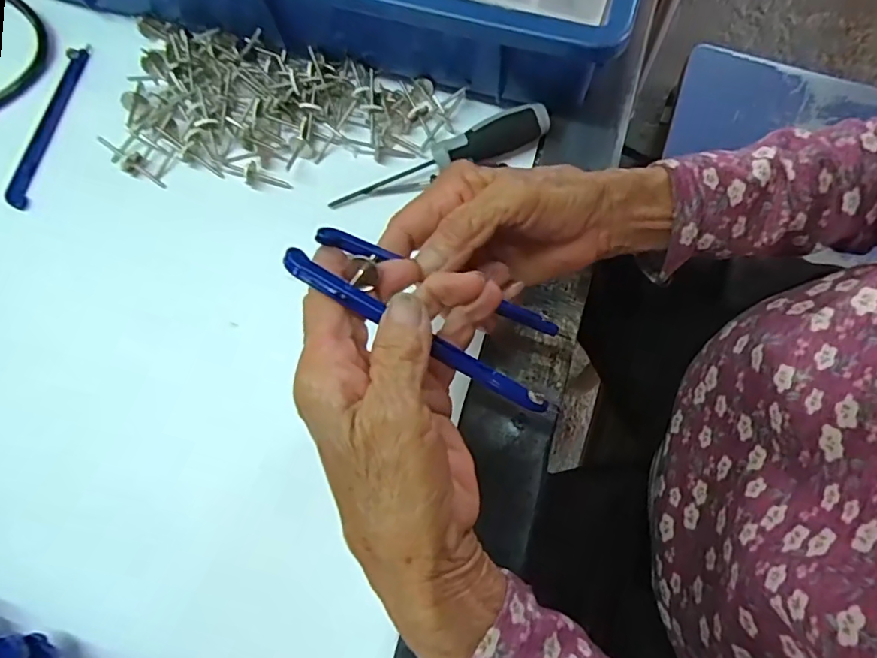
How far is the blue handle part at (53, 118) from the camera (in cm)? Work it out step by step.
Edges: (78, 49), (12, 207)
Real span ≈ 11.5 cm
Span in the image = √((78 - 12)² + (207 - 49)²) = 171 px
Focal length ≈ 540 px
Distance = focal length · real span / span in the image = 540 · 11.5 / 171 = 36.3 cm
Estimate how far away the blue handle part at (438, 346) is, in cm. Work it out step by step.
Edges: (284, 256), (541, 413)
Real span ≈ 12.2 cm
Span in the image = √((541 - 284)² + (413 - 256)²) = 301 px
Distance = focal length · real span / span in the image = 540 · 12.2 / 301 = 21.9 cm
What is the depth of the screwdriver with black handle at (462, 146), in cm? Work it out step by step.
Edges: (331, 201), (550, 121)
Real span ≈ 14.9 cm
Span in the image = √((550 - 331)² + (201 - 121)²) = 233 px
Distance = focal length · real span / span in the image = 540 · 14.9 / 233 = 34.5 cm
